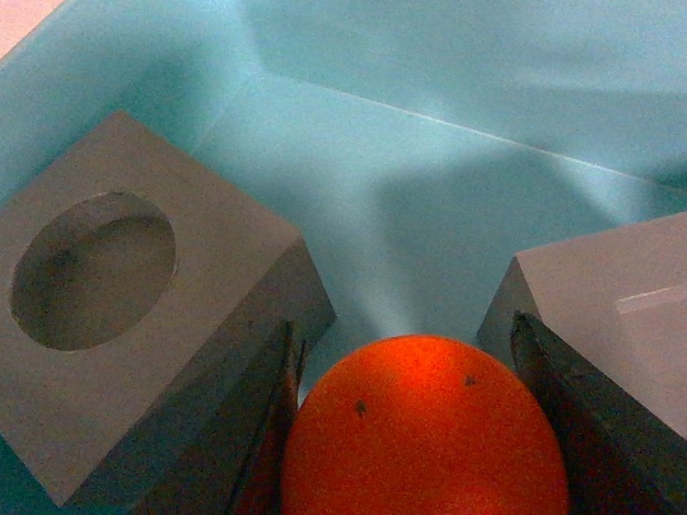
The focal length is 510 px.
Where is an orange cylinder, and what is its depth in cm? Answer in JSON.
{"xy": [426, 431], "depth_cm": 7.6}
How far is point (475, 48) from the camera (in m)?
0.22
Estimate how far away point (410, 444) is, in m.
0.07
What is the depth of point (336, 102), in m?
0.28
